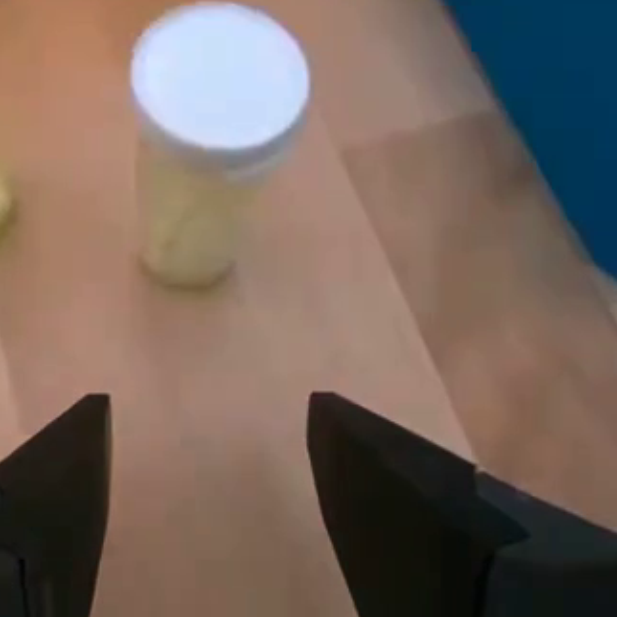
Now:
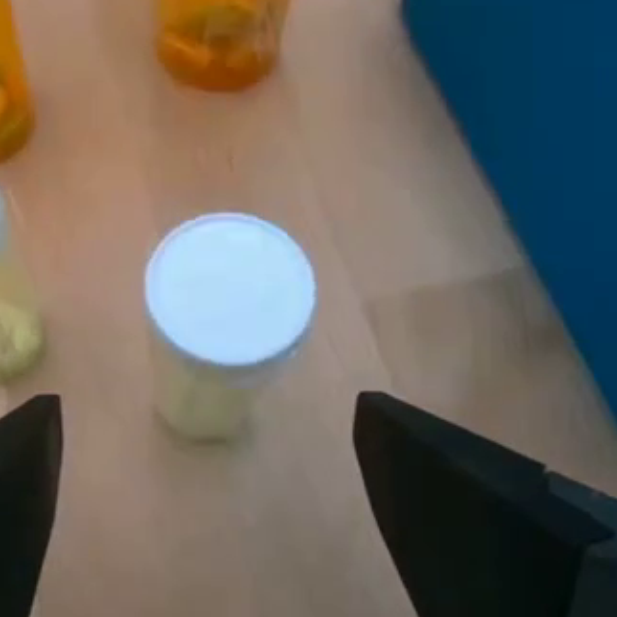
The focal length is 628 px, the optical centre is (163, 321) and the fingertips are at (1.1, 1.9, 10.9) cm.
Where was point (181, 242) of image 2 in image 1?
[169, 31]
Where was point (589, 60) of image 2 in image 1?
out of view
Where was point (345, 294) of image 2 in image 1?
[323, 142]
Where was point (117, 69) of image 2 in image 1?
out of view
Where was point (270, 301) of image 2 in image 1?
[266, 87]
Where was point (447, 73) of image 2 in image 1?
out of view
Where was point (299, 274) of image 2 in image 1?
[292, 60]
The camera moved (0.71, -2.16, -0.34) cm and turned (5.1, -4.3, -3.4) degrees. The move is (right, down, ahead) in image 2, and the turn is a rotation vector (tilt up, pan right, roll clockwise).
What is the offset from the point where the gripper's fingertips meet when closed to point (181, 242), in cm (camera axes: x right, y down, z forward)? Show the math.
Match in image 1: (169, 31)
Lens distortion: small
Without the rotation = (169, 31) rotated by (-5.1, 4.3, 3.4) degrees = (230, 97)
Parallax in y = 97 − 242 = -145 px
Pixels from centre = 97 − 321 = -224 px
Depth = (focal length × move down − pixels from centre × move ahead) ÷ parallax = (628 × (-2.16) − (-224) × (-0.34)) ÷ (-145) = (-1356.48 − 76.16) ÷ (-145) = -1432.64 ÷ (-145) = 9.9 cm
Right of the camera = (x − centre x) × depth ÷ focal length = (181 − 163) × 9.9 ÷ 628 = 0.3 cm
Down from the camera = (y − centre y) × depth ÷ focal length = (242 − 321) × 9.9 ÷ 628 = -1.2 cm
From the fingertips = (right, down, depth) − fingertips = (0.3, -1.2, 9.9) − (1.1, 1.9, 10.9) = (-0.8, -3.1, -1.0) cm
Between the fingers? no
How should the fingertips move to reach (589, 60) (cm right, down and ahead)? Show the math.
Match in image 1: out of view, so can't triangulate
Depth by eye ≈ 13.0 cm
Right of the camera ≈ 9.0 cm
Down from the camera ≈ -5.5 cm
From the fingertips = (right, down, depth) − fingertips = (9.0, -5.5, 13.0) − (1.1, 1.9, 10.9) = (7.9, -7.4, 2.1) cm
Between the fingers? no
